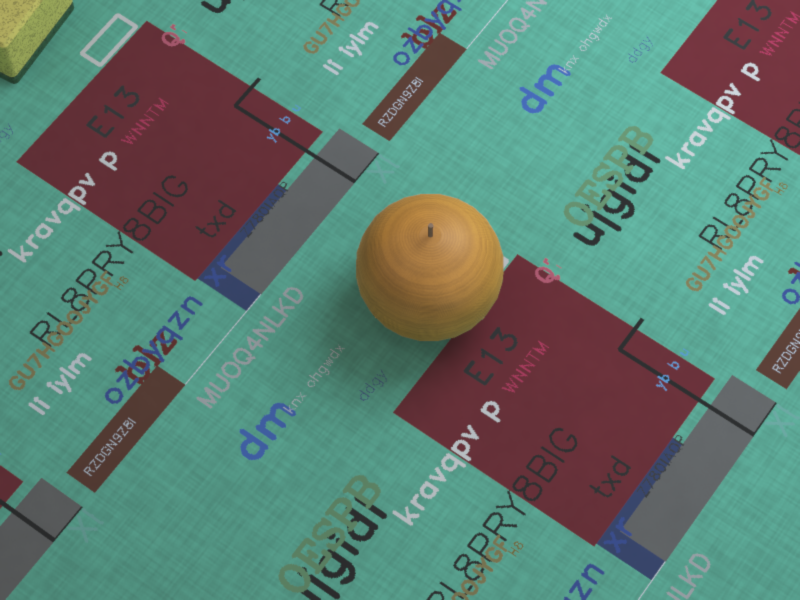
### Let me check the distance from the point at (x=15, y=30) to the point at (x=437, y=321). Use inches.
About 11.1 inches

### Depth to the point at (x=33, y=53), please. Use inches.
About 45.8 inches

### Looking at this photo, what's the depth of the point at (x=773, y=335)? Use inches.
About 43.1 inches

### Is the camera more than 60 inches away from the point at (x=490, y=563)?
No

